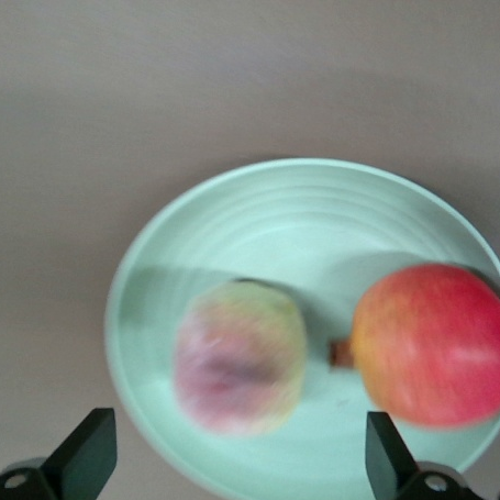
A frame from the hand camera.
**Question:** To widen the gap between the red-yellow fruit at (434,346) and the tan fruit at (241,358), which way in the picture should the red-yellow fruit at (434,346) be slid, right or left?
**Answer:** Right.

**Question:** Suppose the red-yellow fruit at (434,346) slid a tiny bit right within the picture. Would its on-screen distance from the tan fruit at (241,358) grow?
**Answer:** Yes.

